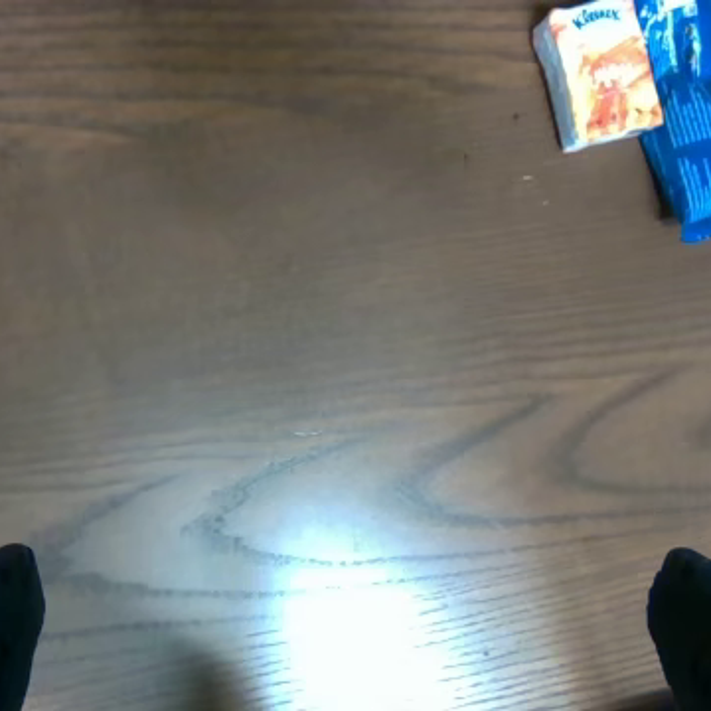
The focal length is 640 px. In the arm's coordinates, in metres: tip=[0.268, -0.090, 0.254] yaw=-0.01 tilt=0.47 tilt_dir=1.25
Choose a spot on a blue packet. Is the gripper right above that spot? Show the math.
Blue packet: pixel (696, 149)
Where the gripper would land: (268, 412)
Gap right in the picture: about 0.233 m
Gap up in the picture: about 0.147 m
Picture right, in the arm's axes = (cos(yaw), sin(yaw)) = (cos(-0.01), sin(-0.01)) = (1.000, -0.010)
Picture up, in the arm's axes = (-sin(yaw), cos(yaw)) = (0.010, 1.000)
Move = gap right * picture right + gap up * picture up = 0.233 * (1.000, -0.010) + 0.147 * (0.010, 1.000) = (0.234, 0.145) m
Goal = tip + move = (0.268, -0.090) + (0.234, 0.145) = (0.502, 0.055) m
Length of the move = sqrt(0.234^2 + 0.145^2) = 0.275 m
Lined up (within 0.02 m)? 0.275 >= 0.02, so no
